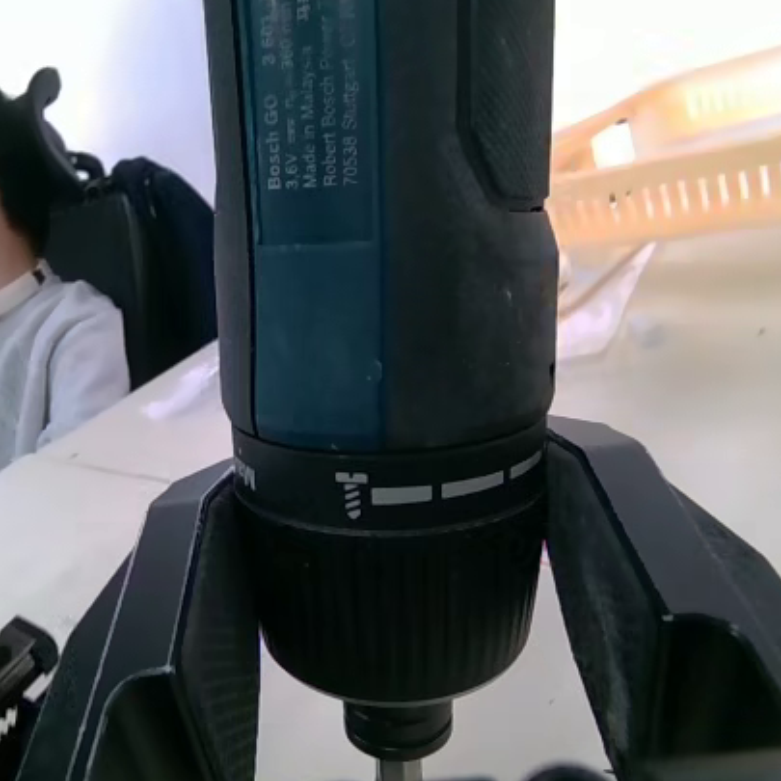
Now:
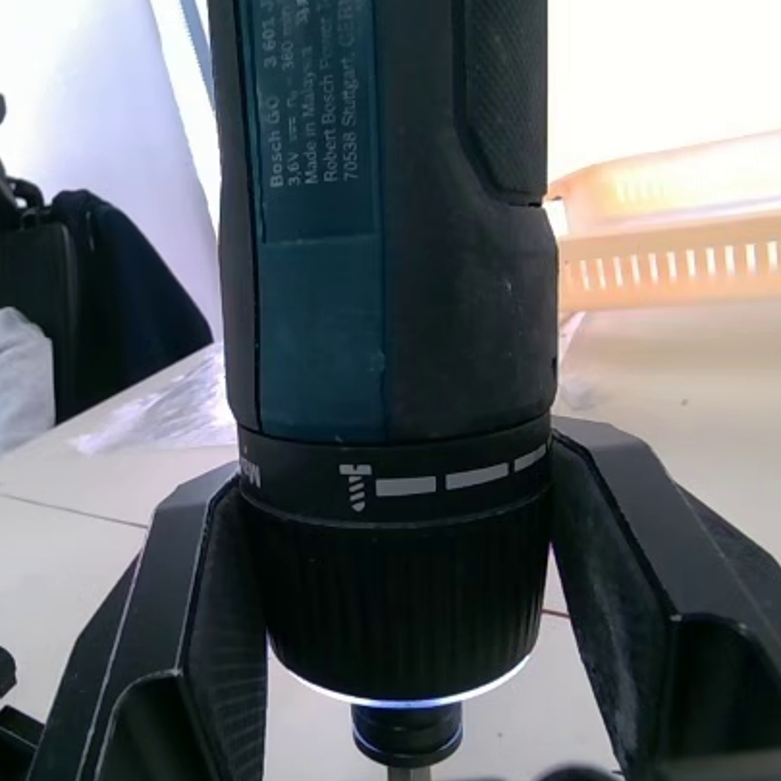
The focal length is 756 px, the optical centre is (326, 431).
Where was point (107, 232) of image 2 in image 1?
[166, 198]
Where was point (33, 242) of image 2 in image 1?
[97, 213]
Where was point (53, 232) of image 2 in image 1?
[114, 202]
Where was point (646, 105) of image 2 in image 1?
[720, 8]
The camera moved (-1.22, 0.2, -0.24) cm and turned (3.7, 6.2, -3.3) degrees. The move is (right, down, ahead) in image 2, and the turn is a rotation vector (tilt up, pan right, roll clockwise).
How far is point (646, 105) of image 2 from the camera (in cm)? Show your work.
Match in image 1: (720, 8)
Lens distortion: too large to triangulate
Depth ~ 68.4 cm
